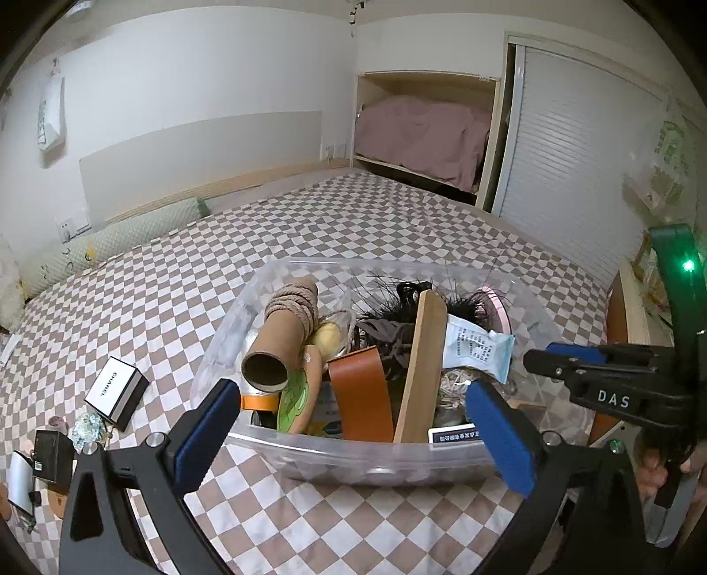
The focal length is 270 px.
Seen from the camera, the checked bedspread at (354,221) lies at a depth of 910mm.
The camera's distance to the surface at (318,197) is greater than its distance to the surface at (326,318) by 771mm.
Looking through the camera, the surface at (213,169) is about 967mm away.
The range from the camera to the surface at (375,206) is 1021mm.
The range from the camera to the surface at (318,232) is 848mm.
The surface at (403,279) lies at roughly 366mm from the camera.
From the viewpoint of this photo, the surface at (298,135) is 1141mm away.
